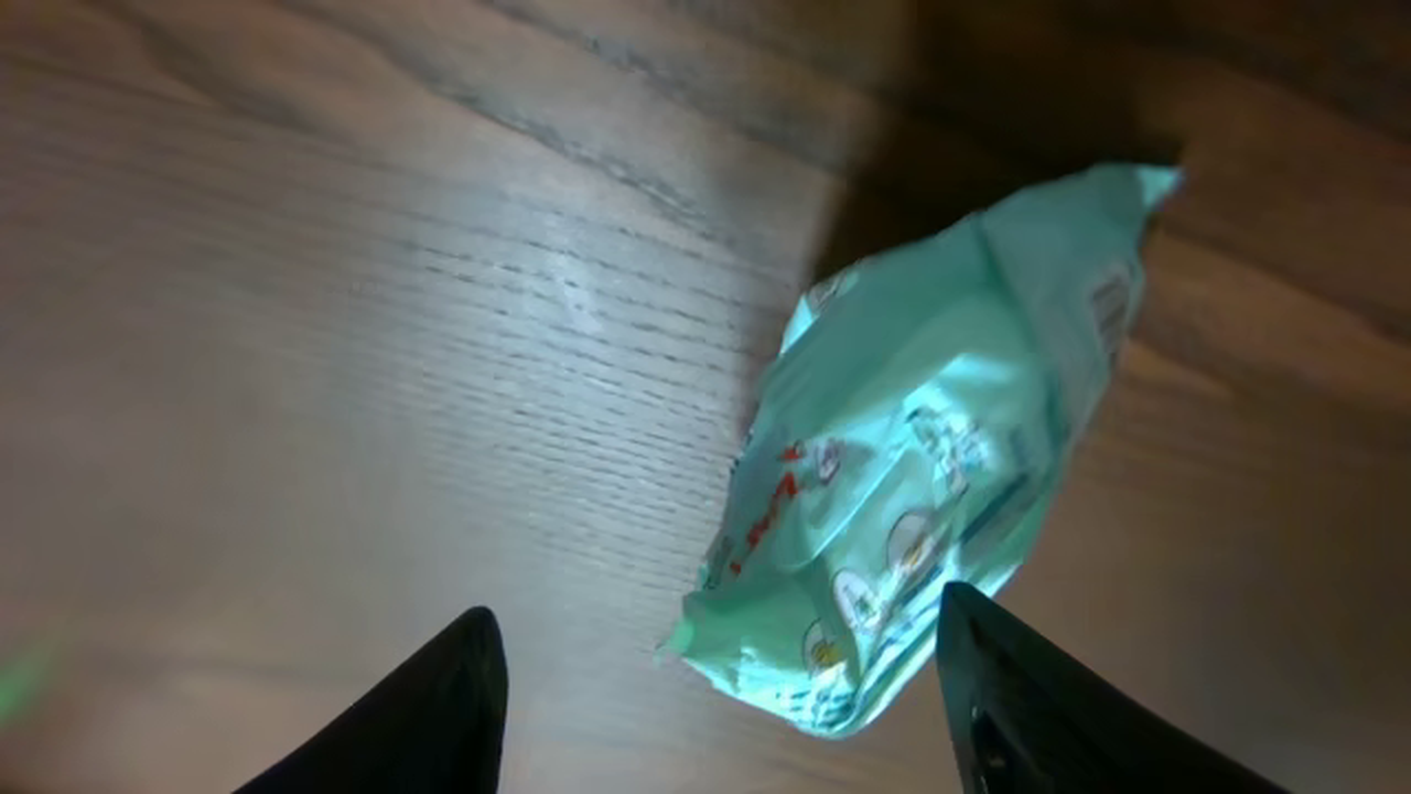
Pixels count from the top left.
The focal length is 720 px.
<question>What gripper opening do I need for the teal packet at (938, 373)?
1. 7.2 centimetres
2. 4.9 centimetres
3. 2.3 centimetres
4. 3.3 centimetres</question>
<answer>2. 4.9 centimetres</answer>
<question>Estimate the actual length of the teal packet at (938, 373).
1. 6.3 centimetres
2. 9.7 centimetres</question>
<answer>2. 9.7 centimetres</answer>
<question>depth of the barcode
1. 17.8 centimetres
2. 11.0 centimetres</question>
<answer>2. 11.0 centimetres</answer>
